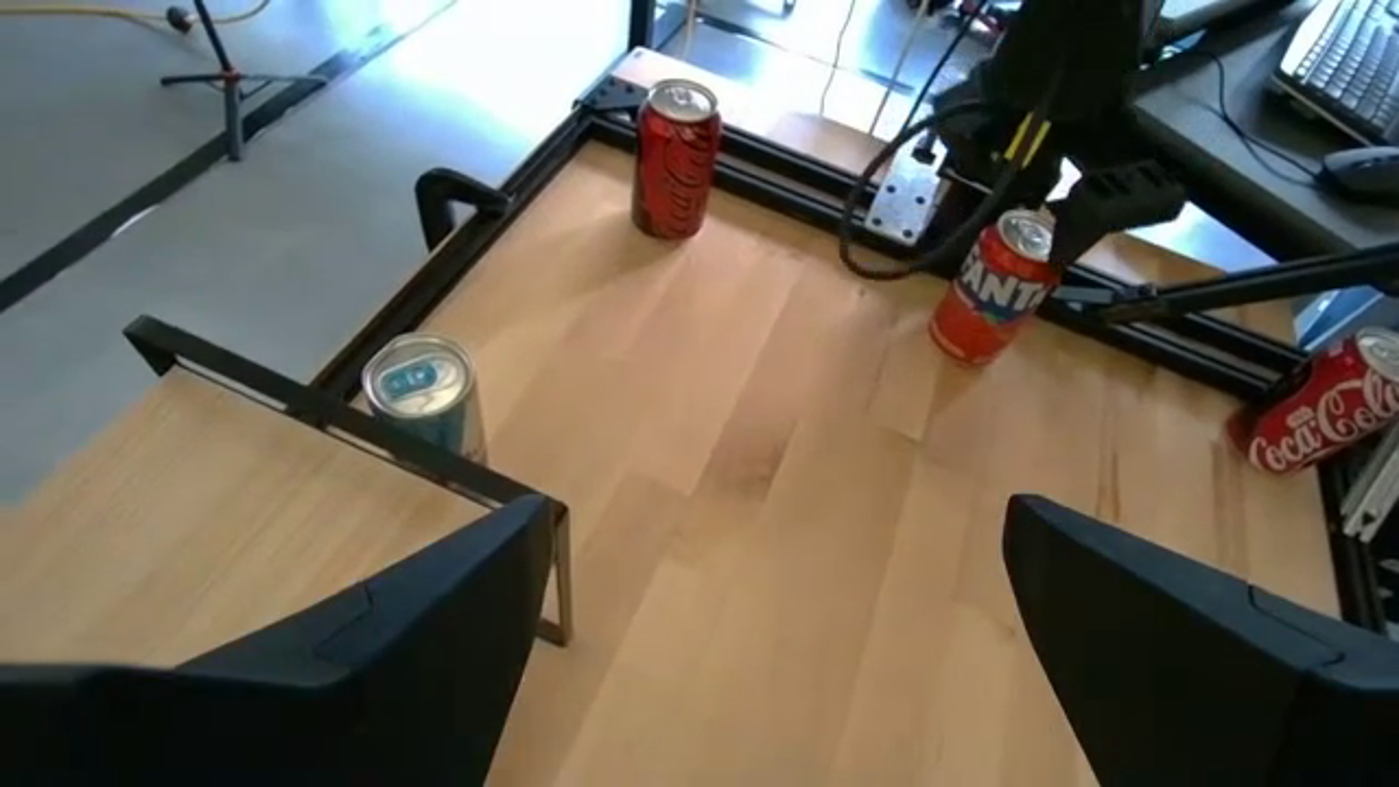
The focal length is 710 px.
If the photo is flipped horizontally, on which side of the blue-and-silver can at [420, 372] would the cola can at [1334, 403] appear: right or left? Left.
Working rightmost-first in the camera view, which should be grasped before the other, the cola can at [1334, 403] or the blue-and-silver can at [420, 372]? The cola can.
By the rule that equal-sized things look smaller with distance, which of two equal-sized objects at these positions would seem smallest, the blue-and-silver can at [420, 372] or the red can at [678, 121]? The red can.
